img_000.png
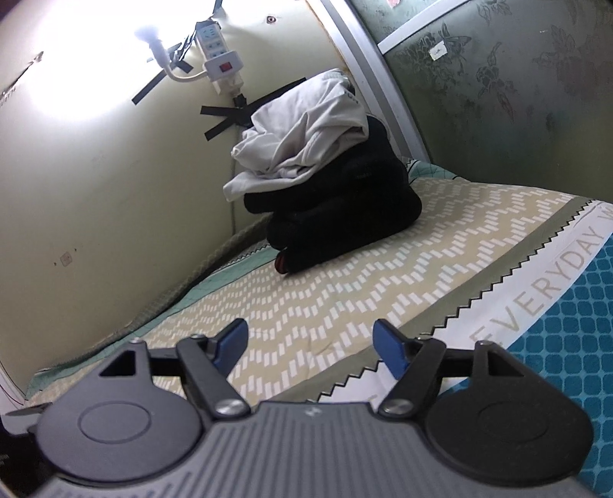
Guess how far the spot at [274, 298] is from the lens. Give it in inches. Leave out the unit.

11.9

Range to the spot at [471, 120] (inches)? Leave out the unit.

14.0

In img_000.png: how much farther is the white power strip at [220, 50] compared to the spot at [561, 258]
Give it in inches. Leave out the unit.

11.0

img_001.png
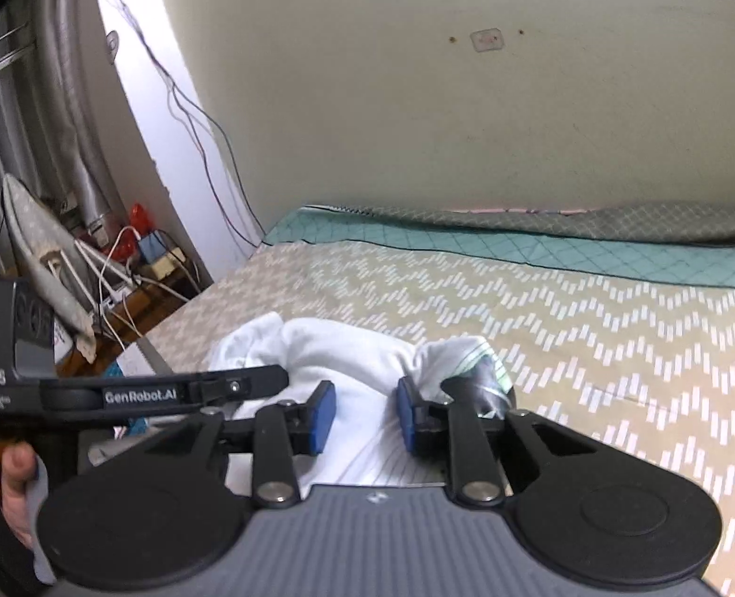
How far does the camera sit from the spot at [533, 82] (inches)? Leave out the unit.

11.1

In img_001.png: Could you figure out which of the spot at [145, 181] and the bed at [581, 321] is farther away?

spot at [145, 181]

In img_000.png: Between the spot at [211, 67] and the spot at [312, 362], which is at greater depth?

spot at [211, 67]

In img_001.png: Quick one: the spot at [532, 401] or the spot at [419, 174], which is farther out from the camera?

spot at [419, 174]

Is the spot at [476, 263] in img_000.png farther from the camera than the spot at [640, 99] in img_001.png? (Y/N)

N.

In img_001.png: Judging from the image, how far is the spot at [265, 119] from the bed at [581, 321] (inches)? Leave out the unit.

22.1

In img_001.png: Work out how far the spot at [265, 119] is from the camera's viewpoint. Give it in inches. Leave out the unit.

20.9

